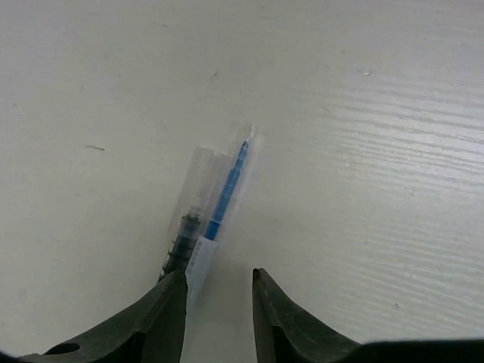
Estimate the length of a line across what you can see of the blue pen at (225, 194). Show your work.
Real span ≈ 5.4 cm
Endpoints: (208, 238), (253, 127)
Span in pixels = √((253 − 208)² + (238 − 127)²) = 120 px
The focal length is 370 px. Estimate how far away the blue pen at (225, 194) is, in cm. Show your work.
Depth = focal length × real span ÷ span in pixels = 370 × 5.4 ÷ 120 = 16.7 cm
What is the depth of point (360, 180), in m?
0.158
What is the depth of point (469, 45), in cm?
14.5
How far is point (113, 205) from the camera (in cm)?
18.5
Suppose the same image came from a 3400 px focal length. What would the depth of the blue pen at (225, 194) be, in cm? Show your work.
Depth = focal length × real span ÷ span in pixels = 3400 × 5.4 ÷ 120 = 153.0 cm
